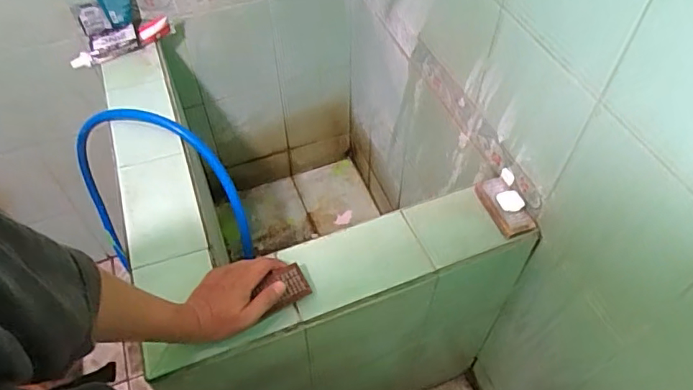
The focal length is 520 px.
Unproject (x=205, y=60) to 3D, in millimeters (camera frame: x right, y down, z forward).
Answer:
(-380, -361, 1398)

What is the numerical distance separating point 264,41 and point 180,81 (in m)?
0.25

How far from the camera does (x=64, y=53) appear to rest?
3.789 ft

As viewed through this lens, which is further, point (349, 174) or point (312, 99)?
point (349, 174)

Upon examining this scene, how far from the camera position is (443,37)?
0.92 meters

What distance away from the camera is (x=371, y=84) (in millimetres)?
1523

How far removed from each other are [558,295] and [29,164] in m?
1.33

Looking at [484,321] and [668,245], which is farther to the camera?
[484,321]

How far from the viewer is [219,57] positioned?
4.610ft

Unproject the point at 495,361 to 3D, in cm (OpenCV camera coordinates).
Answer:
(32.6, 36.4, 113.5)

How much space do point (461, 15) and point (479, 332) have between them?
614mm

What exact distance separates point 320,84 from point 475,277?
90.4cm

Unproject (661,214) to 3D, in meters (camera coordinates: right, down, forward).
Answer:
(0.344, 0.022, 0.568)

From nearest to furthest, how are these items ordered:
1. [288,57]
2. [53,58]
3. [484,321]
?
[484,321], [53,58], [288,57]

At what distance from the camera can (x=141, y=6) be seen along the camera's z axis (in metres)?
1.28

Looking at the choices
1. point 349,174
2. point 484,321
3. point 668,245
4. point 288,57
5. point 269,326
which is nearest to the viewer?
point 668,245

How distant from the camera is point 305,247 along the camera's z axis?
77.1 centimetres

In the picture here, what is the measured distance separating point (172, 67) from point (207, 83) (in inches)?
4.10

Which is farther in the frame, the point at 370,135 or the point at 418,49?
the point at 370,135

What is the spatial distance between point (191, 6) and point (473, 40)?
30.78 inches

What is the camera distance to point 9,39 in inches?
45.87

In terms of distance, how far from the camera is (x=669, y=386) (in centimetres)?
64.1

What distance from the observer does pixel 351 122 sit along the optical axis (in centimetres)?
161.2
